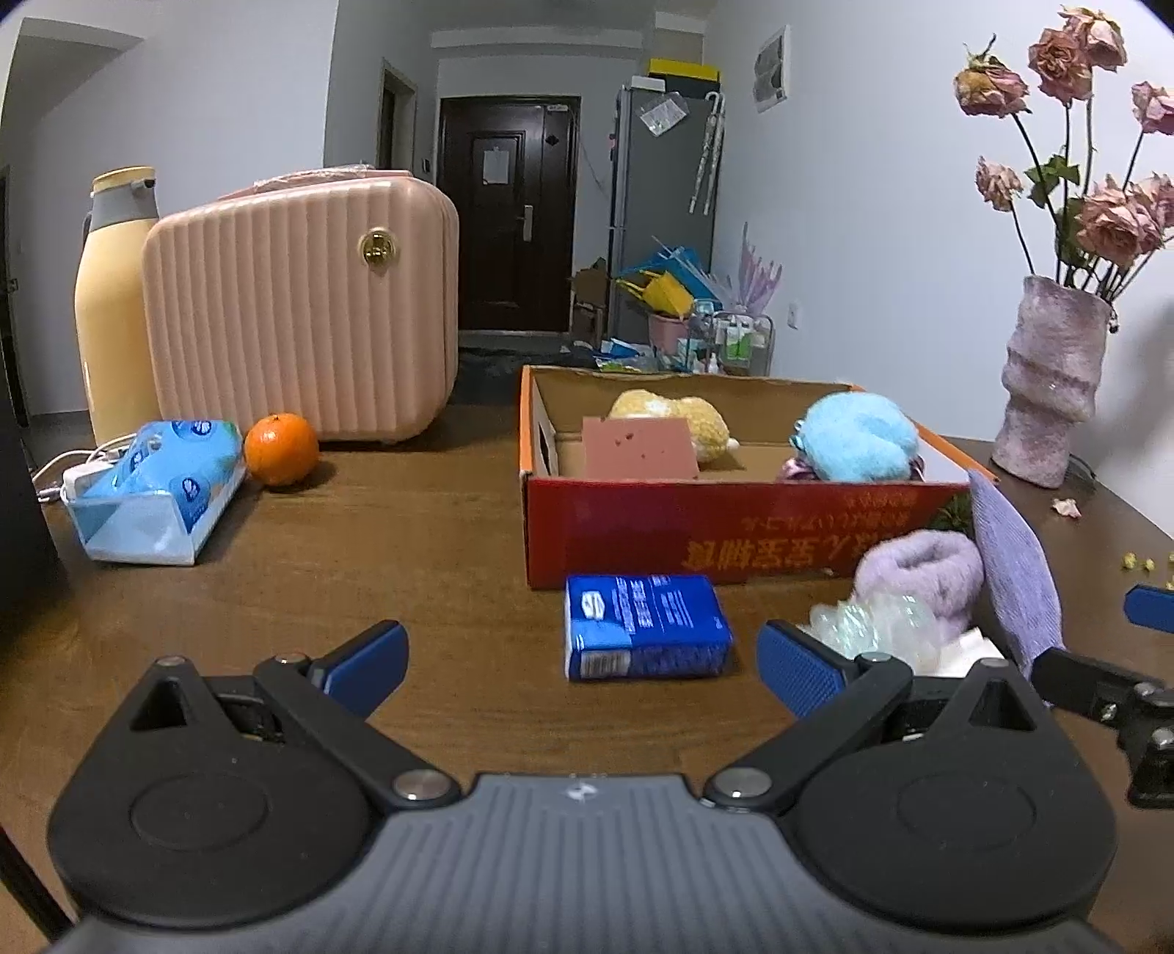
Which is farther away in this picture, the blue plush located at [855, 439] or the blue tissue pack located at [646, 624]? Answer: The blue plush is the farther one.
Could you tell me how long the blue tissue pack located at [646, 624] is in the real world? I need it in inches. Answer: 3 in or so.
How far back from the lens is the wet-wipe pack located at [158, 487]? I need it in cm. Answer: Looks like 27 cm.
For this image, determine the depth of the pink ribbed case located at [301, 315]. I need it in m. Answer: About 0.40 m.
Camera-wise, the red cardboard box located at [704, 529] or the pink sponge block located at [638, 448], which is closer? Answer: Closer: the red cardboard box
